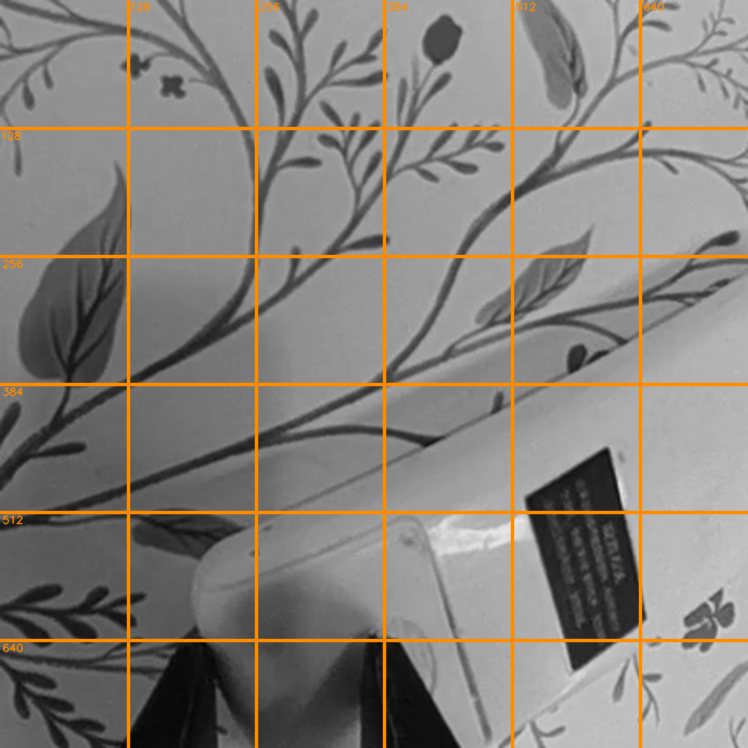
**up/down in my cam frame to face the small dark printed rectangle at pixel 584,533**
up

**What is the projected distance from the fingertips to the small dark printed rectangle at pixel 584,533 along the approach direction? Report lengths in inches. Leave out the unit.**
0.5

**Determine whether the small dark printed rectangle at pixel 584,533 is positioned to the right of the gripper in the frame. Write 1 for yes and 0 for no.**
1

